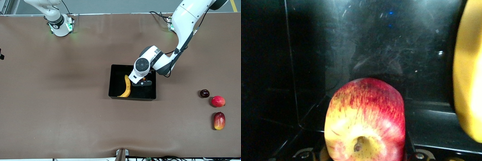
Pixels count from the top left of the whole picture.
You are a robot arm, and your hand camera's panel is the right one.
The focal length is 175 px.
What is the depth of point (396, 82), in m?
0.18
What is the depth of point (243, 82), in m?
0.13
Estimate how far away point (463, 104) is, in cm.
14.8
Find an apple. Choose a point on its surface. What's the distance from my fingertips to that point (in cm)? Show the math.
Where the fingertips would meet: pixel (367, 145), depth ≈ 16.4 cm
Apple: pixel (365, 124), depth ≈ 11.9 cm
Ahead = object depth - fingertip depth = 11.9 - 16.4 = -4.5 cm
Right of the fingertips ≈ 0.2 cm
Down from the fingertips ≈ -3.1 cm
Total distance = √(ahead² + right² + down²) = √((-4.5)² + 0.2² + (-3.1)²) = 5.5 cm
